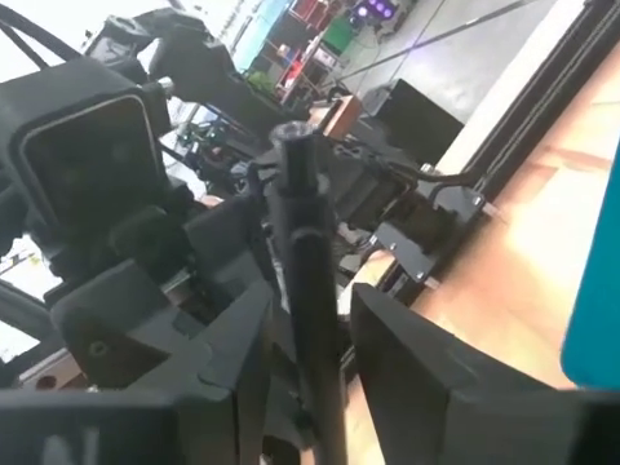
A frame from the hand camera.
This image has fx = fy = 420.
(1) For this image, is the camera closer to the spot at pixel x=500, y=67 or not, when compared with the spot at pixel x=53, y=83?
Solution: no
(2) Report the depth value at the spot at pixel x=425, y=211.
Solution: Looks like 50.3 cm.
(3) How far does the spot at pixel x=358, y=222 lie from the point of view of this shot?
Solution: Somewhere near 49.0 cm.
